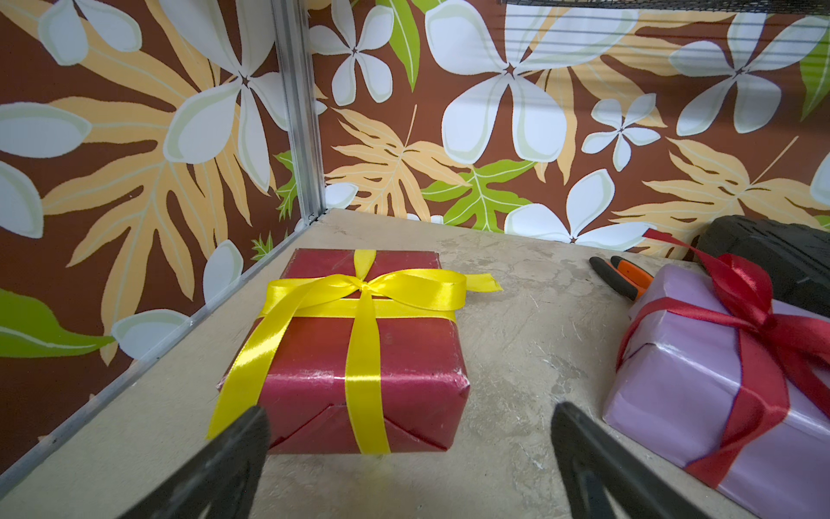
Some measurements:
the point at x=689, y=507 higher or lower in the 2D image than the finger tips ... lower
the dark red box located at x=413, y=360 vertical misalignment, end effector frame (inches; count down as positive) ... 1.5
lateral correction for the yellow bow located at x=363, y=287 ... left
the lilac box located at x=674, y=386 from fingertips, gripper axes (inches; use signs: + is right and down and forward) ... [6.5, 2.5, 2.6]
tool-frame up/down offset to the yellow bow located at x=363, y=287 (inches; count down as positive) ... 1.1
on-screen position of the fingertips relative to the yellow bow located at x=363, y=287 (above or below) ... below
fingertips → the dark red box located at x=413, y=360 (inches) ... 3.0
